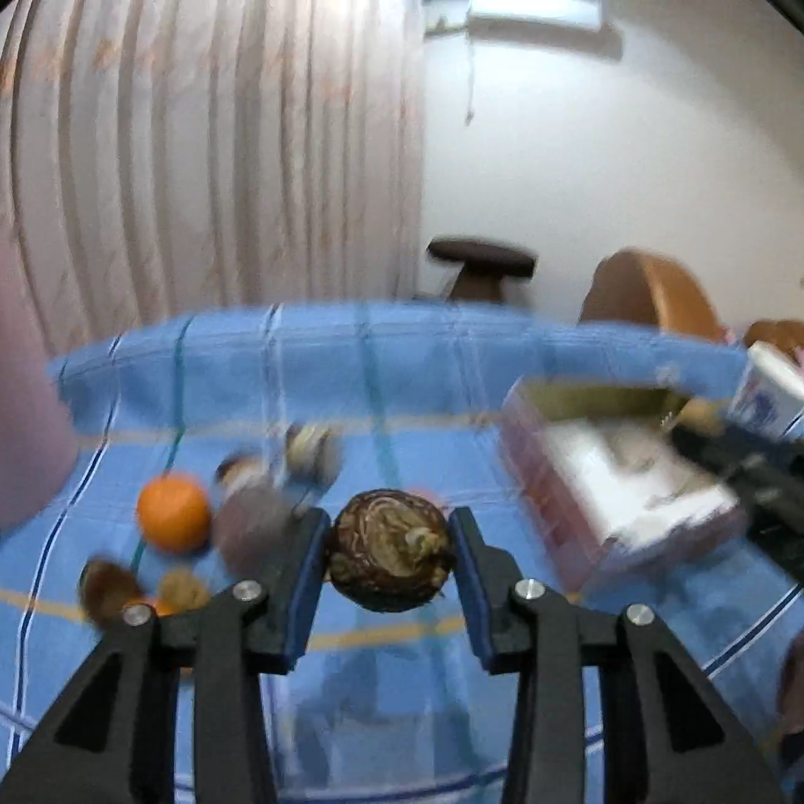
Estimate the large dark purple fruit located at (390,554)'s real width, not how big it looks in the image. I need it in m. 0.036
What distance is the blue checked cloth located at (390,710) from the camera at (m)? 0.130
